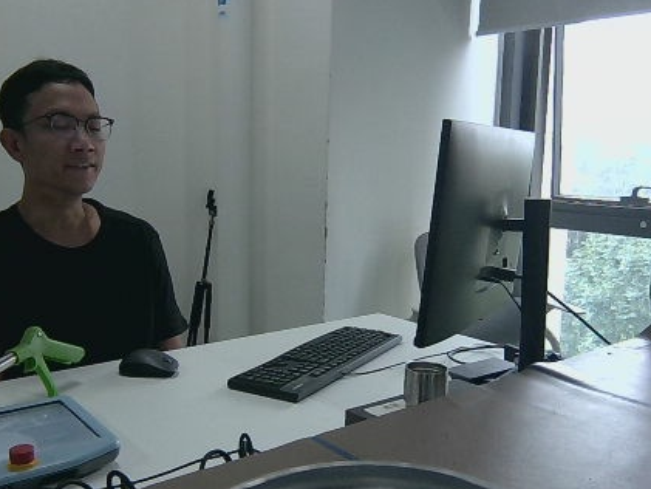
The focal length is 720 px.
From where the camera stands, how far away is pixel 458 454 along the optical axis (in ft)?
2.408

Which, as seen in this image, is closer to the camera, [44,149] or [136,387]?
[136,387]

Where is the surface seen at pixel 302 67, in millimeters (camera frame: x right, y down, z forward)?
(-79, -597, 2448)

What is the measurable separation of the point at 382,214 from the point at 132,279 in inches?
51.64

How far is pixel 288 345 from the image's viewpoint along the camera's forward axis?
4.883ft

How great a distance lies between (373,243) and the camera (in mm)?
2590

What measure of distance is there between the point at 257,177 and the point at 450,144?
68.37 inches

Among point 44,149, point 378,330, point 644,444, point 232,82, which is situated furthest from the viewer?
point 232,82

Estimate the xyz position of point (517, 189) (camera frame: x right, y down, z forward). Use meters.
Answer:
(0.341, -0.098, 1.297)

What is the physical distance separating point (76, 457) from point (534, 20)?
2.294 m

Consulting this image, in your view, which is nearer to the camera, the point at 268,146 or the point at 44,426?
the point at 44,426

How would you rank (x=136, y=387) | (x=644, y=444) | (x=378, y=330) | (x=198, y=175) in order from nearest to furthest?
(x=644, y=444)
(x=136, y=387)
(x=378, y=330)
(x=198, y=175)

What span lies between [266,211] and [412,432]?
6.214ft

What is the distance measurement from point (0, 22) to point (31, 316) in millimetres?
1417

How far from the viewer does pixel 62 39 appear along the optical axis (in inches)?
96.73

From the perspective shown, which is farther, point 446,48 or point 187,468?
point 446,48

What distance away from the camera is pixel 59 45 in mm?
2452

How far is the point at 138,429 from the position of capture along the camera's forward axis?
1.021 meters

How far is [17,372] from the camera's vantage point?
122.3 centimetres

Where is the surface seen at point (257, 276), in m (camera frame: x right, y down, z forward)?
(-0.256, 0.119, 2.693)

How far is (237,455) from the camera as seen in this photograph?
0.832m

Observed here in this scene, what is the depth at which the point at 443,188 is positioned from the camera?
0.975 meters

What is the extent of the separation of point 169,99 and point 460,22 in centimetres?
114.2
